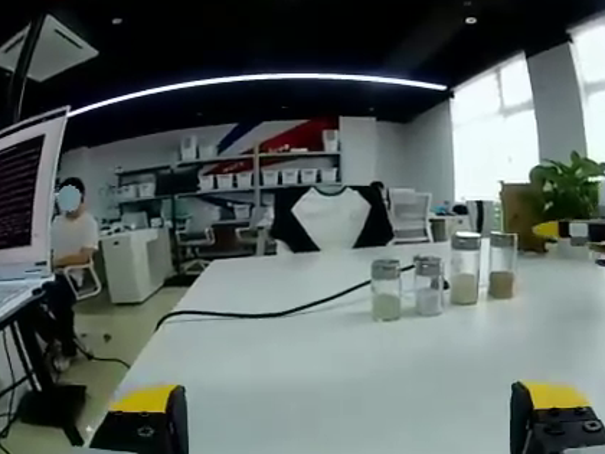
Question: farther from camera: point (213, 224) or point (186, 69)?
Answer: point (213, 224)

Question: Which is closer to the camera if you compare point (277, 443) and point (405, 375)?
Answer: point (277, 443)

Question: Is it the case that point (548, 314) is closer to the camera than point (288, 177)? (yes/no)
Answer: yes

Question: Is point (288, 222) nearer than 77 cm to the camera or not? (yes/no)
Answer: no

